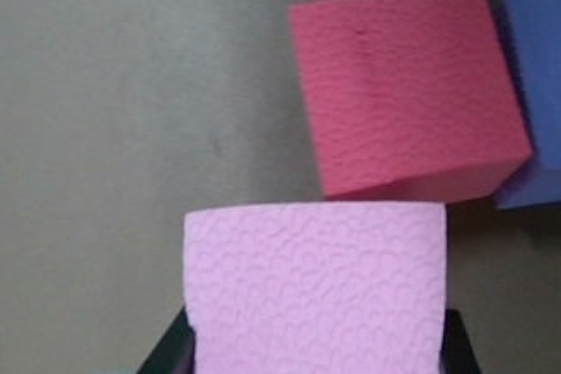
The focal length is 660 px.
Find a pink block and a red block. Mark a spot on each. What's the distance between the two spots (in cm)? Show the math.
Pink block: pixel (316, 352), depth ≈ 13.4 cm
Red block: pixel (404, 87), depth ≈ 19.0 cm
Offset across the image ≈ 6.0 cm
Depth offset = 19.0 - 13.4 = 5.6 cm
Straight-line distance = √(offset across the image² + depth offset²) = √(6.0² + 5.6²) = 8.2 cm
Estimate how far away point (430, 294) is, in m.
0.137
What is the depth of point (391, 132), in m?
0.186
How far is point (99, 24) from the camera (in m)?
0.259
